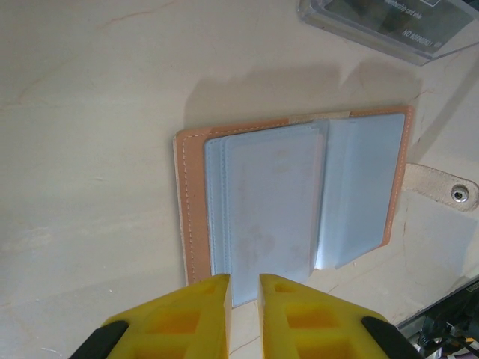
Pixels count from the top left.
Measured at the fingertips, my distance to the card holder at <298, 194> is 7 cm.
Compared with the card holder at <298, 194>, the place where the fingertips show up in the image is lower.
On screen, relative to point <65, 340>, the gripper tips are higher.
